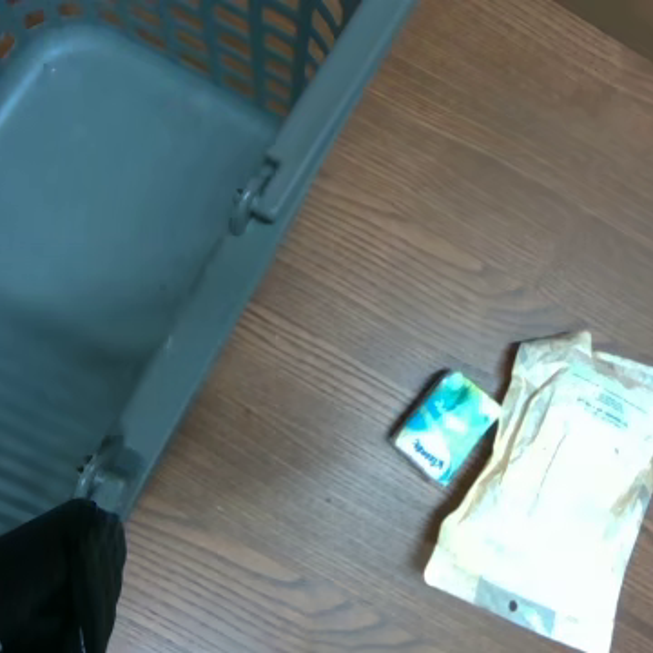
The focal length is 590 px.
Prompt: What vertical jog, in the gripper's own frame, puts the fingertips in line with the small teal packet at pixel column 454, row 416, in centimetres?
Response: 18cm down.

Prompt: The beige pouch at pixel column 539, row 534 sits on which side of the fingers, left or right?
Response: Right.

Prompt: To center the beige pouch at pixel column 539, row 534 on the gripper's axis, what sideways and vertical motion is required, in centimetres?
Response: 11cm right / 26cm down.

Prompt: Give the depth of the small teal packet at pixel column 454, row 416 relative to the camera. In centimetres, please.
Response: About 44cm.

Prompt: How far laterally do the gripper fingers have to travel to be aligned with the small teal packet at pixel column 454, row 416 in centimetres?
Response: 4cm right.

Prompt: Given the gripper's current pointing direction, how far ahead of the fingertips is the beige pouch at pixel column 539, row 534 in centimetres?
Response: About 25cm.

